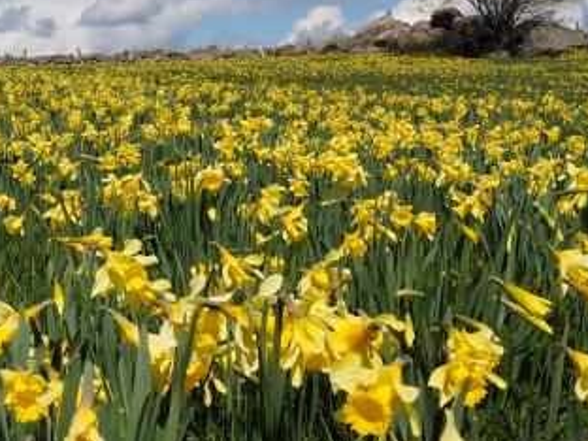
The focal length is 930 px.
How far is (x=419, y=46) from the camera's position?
46.6 metres

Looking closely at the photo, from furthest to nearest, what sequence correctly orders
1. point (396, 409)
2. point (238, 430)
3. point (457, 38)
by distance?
1. point (457, 38)
2. point (238, 430)
3. point (396, 409)

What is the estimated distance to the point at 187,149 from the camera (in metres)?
7.05

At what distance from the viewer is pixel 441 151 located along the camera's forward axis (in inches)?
236

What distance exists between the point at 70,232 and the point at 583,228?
7.38 ft

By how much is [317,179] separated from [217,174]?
1449 millimetres

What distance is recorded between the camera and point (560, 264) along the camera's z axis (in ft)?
7.61

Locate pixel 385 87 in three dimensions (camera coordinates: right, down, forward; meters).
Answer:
(2.01, -2.95, 20.87)

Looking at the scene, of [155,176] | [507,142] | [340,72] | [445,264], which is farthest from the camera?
[340,72]

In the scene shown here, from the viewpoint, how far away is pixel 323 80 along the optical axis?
24.5 m

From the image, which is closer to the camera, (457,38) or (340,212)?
(340,212)

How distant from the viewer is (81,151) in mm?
7062

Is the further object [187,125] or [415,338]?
[187,125]

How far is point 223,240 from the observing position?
364cm

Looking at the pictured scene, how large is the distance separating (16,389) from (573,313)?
2.04 meters

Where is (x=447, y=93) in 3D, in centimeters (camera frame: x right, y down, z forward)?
(298, -249, 1848)

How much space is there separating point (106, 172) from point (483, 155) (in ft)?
9.19

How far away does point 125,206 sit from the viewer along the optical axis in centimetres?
391

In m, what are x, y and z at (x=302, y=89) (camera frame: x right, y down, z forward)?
(0.16, -2.51, 17.87)

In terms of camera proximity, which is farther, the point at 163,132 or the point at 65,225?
the point at 163,132

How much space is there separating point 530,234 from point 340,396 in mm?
1620

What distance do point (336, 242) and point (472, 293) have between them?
2.85 ft

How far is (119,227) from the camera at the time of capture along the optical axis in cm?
384
